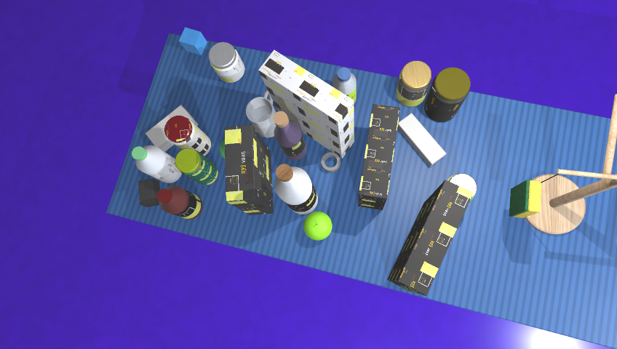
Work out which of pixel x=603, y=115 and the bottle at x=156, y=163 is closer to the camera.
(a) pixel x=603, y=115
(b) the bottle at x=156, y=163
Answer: (b) the bottle at x=156, y=163
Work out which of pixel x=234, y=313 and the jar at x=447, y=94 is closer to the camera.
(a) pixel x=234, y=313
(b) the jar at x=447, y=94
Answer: (b) the jar at x=447, y=94
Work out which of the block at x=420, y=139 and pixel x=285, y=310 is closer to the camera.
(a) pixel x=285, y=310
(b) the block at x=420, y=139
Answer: (b) the block at x=420, y=139
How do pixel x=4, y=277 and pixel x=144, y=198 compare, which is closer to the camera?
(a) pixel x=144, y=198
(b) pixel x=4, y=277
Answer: (a) pixel x=144, y=198
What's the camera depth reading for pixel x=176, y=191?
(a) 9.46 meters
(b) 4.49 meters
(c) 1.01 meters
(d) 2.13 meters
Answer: (c) 1.01 meters
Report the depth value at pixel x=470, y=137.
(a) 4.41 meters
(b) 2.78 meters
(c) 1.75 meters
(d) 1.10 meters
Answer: (d) 1.10 meters
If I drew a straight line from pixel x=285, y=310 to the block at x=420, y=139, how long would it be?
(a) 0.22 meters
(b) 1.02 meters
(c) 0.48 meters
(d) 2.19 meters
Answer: (b) 1.02 meters
